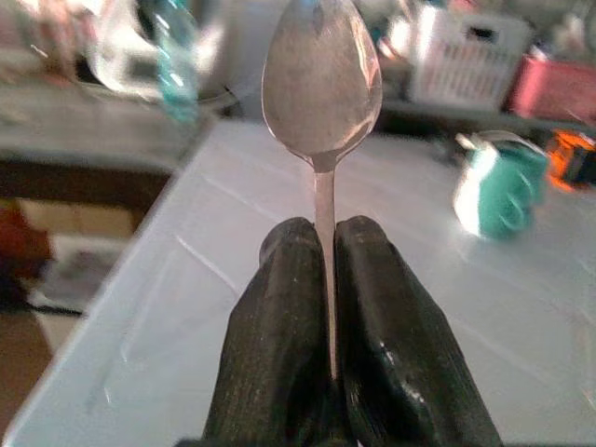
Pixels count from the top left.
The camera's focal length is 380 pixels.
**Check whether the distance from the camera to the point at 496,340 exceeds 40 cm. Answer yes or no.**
no

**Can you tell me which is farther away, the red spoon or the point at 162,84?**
The camera can't see the red spoon from here.

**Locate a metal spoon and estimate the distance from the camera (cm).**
322,79, 12 cm

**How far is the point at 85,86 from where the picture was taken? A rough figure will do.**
About 94 cm.

